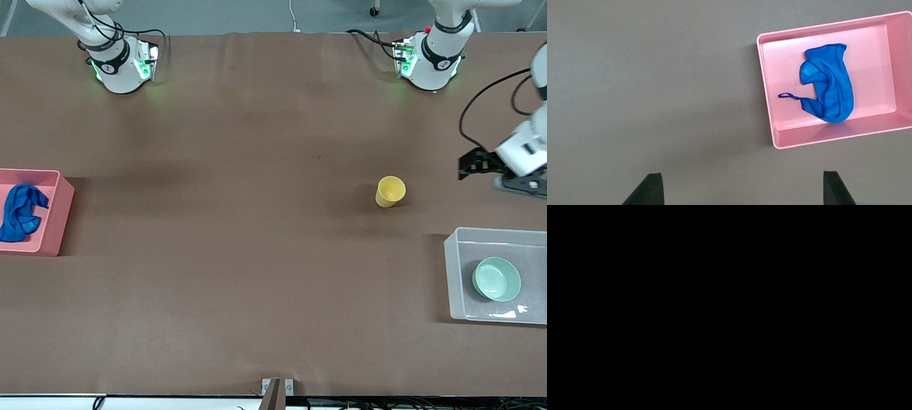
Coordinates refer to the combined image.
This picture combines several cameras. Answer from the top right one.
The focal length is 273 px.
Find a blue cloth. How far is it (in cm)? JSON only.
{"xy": [830, 83], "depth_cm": 62.5}
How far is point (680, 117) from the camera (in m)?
0.66
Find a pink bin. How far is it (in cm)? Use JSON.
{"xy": [767, 91], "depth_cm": 57.8}
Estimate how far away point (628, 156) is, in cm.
67.0
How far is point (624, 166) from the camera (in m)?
0.67
